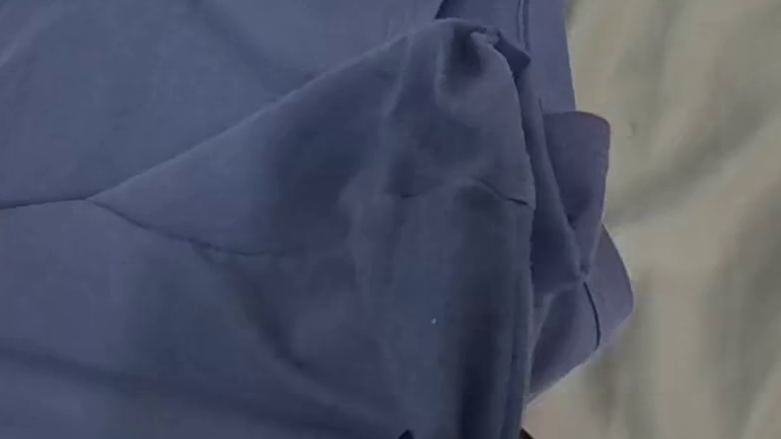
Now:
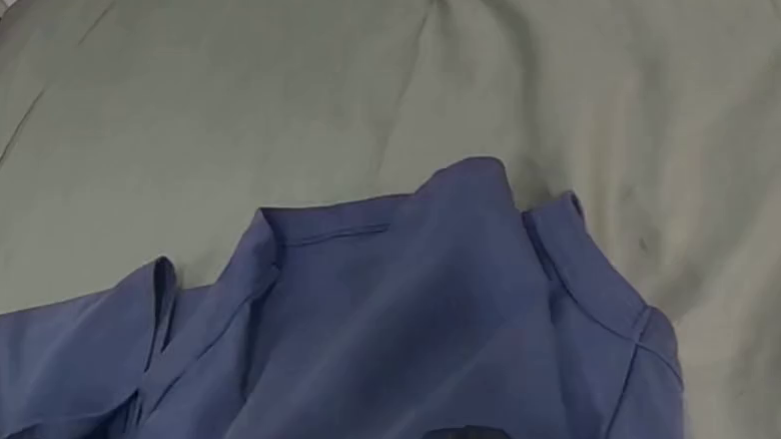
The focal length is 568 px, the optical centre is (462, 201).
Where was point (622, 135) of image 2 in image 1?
[631, 11]
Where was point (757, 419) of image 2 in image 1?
[730, 342]
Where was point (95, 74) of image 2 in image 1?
out of view
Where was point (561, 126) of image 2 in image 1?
out of view
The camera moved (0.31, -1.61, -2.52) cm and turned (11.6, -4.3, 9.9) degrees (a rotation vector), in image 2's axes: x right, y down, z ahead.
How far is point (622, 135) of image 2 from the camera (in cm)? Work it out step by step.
Match in image 1: (631, 11)
Lens distortion: too large to triangulate
Depth ≈ 25.7 cm
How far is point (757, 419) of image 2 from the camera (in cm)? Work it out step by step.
Match in image 1: (730, 342)
Lens distortion: too large to triangulate
Depth ≈ 17.0 cm
